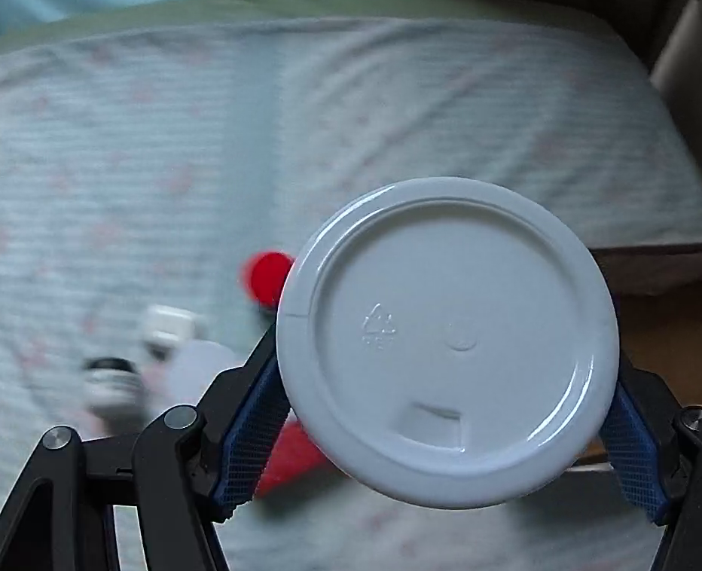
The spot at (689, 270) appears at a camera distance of 39.6 cm.
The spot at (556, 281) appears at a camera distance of 8.6 cm.
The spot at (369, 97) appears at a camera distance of 54.1 cm.
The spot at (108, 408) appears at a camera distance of 35.8 cm.
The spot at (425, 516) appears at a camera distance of 37.0 cm.
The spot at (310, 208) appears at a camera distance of 48.2 cm.
